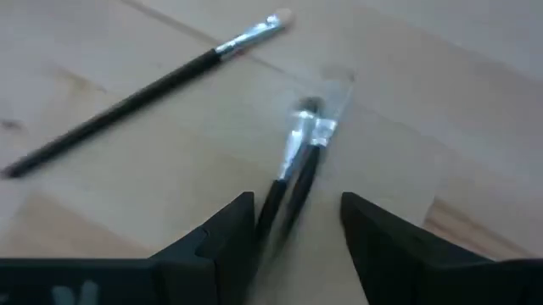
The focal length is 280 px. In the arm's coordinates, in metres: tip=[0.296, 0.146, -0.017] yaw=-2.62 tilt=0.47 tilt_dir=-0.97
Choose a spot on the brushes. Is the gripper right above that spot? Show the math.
Brushes: pixel (306, 172)
Going straight down, the gripper lands at: (298, 200)
Error right in the picture: about 0.003 m
Error up in the picture: about 0.011 m
Picture right, in the arm's axes = (cos(yaw), sin(yaw)) = (cos(-2.62), sin(-2.62)) = (-0.867, -0.498)
Picture up, in the arm's axes = (-sin(yaw), cos(yaw)) = (0.498, -0.867)
Move = error right * picture right + error up * picture up = 0.003 * (-0.867, -0.498) + 0.011 * (0.498, -0.867) = (0.003, -0.011) m
Target = tip + move = (0.296, 0.146) + (0.003, -0.011) = (0.299, 0.135) m
Length of the move = sqrt(0.003^2 + (-0.011)^2) = 0.011 m
Lined up (within 0.02 m)? 0.011 < 0.02, so yes
